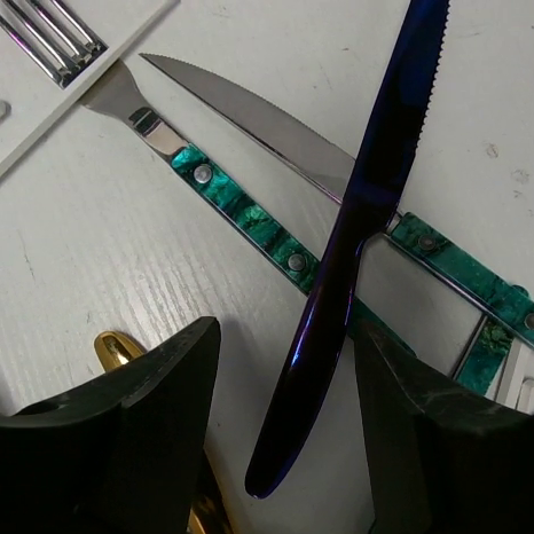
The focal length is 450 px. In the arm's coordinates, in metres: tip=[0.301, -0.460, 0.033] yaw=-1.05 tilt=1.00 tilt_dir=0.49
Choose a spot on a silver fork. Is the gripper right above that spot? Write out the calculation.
Silver fork: pixel (61, 65)
Where the gripper would land: (284, 330)
Error right in the image: about -0.087 m
Error up in the image: about 0.102 m
Image right, in the arm's axes = (cos(yaw), sin(yaw)) = (cos(-1.05), sin(-1.05)) = (0.498, -0.867)
Image up, in the arm's axes = (-sin(yaw), cos(yaw)) = (0.867, 0.498)
Move = error right * image right + error up * image up = -0.087 * (0.498, -0.867) + 0.102 * (0.867, 0.498) = (0.045, 0.126) m
Target = tip + move = (0.301, -0.460) + (0.045, 0.126) = (0.346, -0.334) m
Distance to move = sqrt(0.045^2 + 0.126^2) = 0.134 m
Lined up (within 0.02 m)? 0.134 >= 0.02, so no
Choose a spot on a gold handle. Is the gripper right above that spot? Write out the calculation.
Gold handle: pixel (209, 527)
Where the gripper would land: (284, 330)
Error right in the image: about -0.025 m
Error up in the image: about -0.068 m
Image right, in the arm's axes = (cos(yaw), sin(yaw)) = (cos(-1.05), sin(-1.05)) = (0.498, -0.867)
Image up, in the arm's axes = (-sin(yaw), cos(yaw)) = (0.867, 0.498)
Move = error right * image right + error up * image up = -0.025 * (0.498, -0.867) + (-0.068) * (0.867, 0.498) = (-0.071, -0.012) m
Target = tip + move = (0.301, -0.460) + (-0.071, -0.012) = (0.230, -0.472) m
Distance to move = sqrt((-0.071)^2 + (-0.012)^2) = 0.072 m
Lined up (within 0.02 m)? 0.072 >= 0.02, so no
